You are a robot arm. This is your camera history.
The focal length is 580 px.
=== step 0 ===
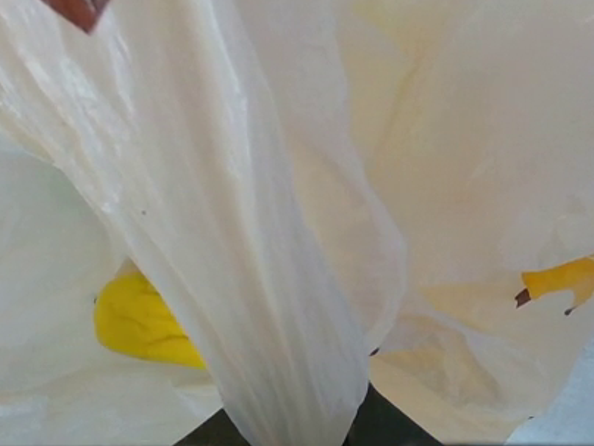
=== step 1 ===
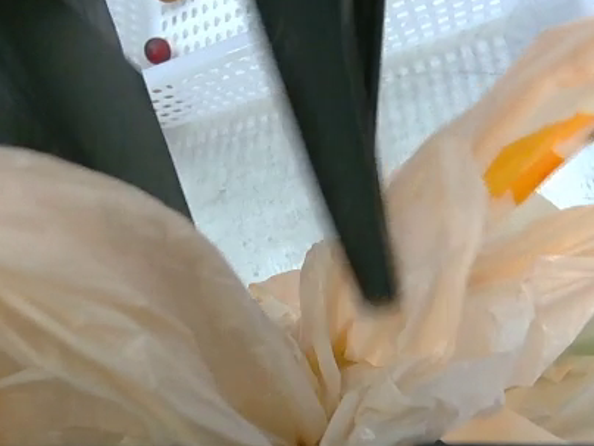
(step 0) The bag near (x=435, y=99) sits 24 centimeters from the camera.
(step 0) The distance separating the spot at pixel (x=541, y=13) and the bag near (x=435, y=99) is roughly 5 centimeters.
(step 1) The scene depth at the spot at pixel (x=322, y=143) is 8 centimeters.
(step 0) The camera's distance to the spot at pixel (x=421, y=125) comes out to 24 centimeters.
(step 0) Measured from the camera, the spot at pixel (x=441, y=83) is 24 centimeters away.
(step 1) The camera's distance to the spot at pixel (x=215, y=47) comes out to 34 centimeters.
